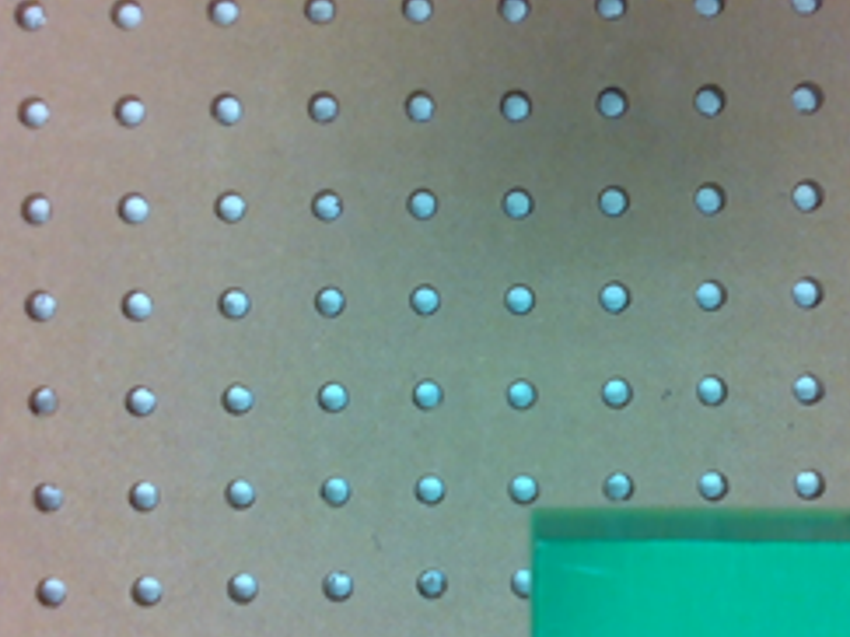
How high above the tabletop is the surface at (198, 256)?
It's 0.0 centimeters up.

